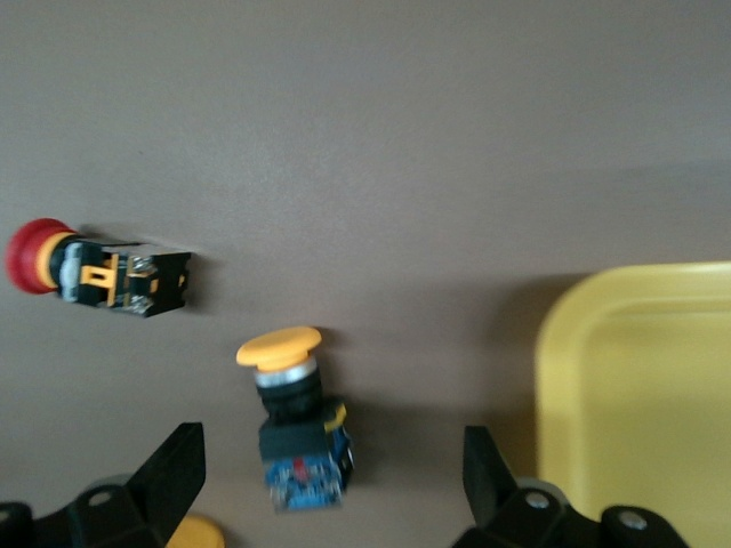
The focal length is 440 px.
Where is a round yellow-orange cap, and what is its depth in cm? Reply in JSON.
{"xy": [281, 347], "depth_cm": 19.4}
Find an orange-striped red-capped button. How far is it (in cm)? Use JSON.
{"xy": [98, 268], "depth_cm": 19.8}
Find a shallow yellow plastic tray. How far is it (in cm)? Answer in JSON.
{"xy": [640, 401], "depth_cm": 19.4}
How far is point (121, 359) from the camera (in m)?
0.239
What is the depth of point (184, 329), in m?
0.231
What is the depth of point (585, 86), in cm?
18.8
